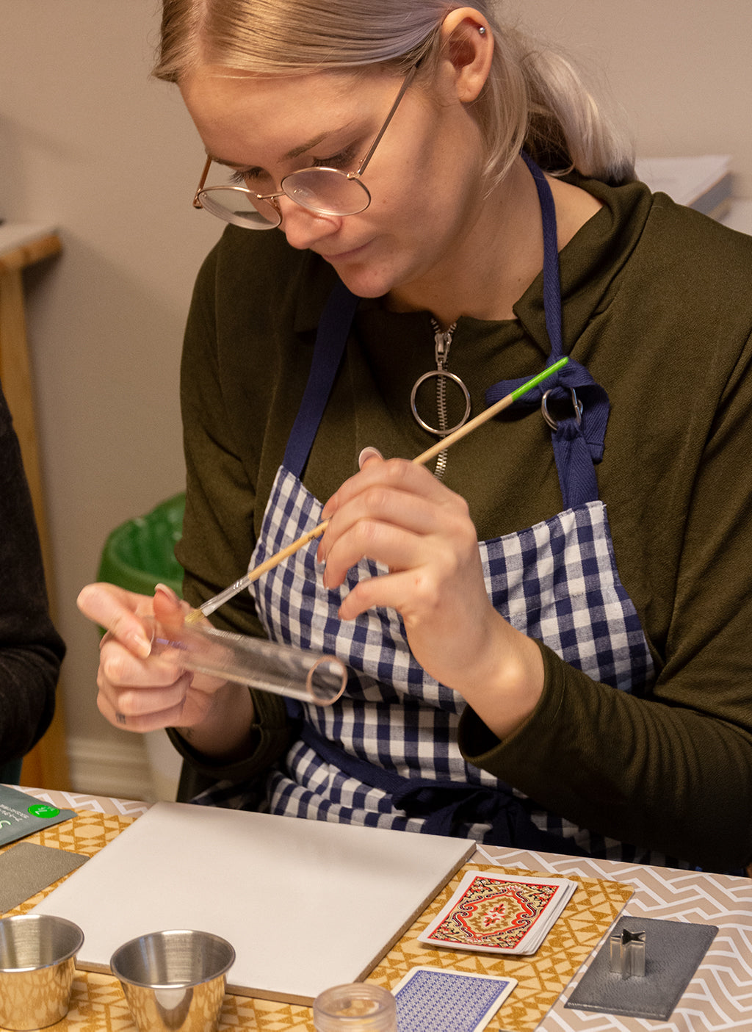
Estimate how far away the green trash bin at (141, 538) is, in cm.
324.3
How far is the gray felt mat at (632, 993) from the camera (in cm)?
148.8
